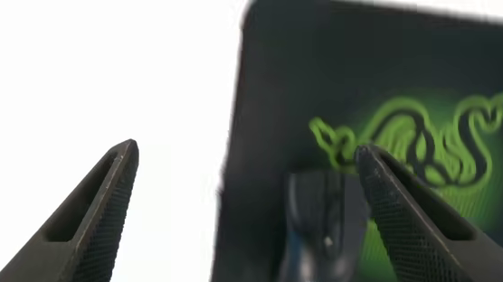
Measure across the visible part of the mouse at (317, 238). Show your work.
True span ≈ 5.0 cm
Opposite edges: (286, 236), (362, 243)
Apparent span = √((362 - 286)² + (243 - 236)²) = 76 px
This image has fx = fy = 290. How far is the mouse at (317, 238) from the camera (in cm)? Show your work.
Depth = focal length × true span / apparent span = 290 × 5.0 / 76 = 19.1 cm
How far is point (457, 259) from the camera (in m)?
0.069
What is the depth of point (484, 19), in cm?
19.3
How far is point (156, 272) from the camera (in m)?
0.221
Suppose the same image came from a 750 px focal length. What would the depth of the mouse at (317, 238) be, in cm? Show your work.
Depth = focal length × true span / apparent span = 750 × 5.0 / 76 = 49.3 cm
